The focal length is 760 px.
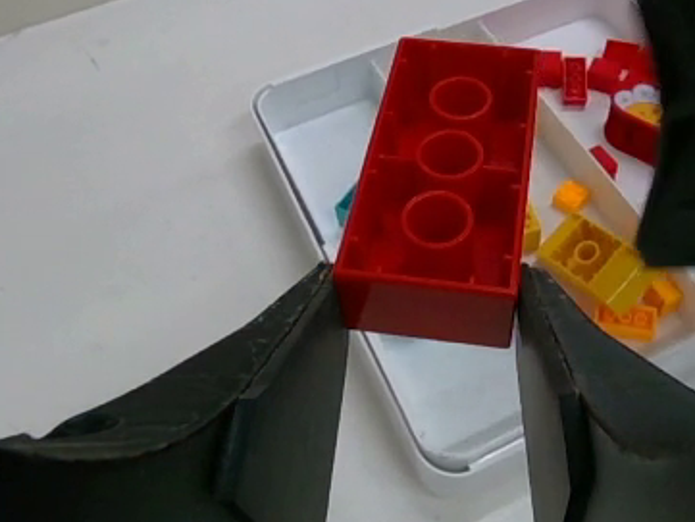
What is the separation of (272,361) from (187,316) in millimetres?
349

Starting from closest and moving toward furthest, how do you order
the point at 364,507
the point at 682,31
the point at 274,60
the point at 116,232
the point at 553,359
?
the point at 553,359 < the point at 682,31 < the point at 364,507 < the point at 116,232 < the point at 274,60

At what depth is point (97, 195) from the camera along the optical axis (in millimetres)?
495

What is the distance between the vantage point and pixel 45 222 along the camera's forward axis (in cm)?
48.9

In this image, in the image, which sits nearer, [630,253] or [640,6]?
[640,6]

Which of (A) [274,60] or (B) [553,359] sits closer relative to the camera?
(B) [553,359]

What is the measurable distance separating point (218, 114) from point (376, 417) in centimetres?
24.2

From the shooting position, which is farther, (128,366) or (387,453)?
(128,366)

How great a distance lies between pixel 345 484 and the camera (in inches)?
14.80

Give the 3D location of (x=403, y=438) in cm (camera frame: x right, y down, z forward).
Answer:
(2.7, 8.3, 36.2)

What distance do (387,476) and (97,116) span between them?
12.57 inches

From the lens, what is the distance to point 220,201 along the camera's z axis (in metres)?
0.480

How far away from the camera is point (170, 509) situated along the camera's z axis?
65 millimetres

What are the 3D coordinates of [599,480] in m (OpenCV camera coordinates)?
(0.020, 0.018, 0.060)

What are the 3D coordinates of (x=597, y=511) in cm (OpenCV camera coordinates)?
(2.1, 2.1, 6.1)

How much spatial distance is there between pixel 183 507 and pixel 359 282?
6.5 cm

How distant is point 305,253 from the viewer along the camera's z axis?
1.480 ft

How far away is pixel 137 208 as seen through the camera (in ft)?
1.590

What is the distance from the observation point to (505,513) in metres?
0.357

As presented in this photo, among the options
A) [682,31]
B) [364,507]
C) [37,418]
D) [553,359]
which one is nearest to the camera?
[553,359]

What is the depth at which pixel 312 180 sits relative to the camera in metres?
0.473

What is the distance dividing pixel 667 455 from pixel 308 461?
7.9 cm

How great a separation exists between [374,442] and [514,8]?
301mm
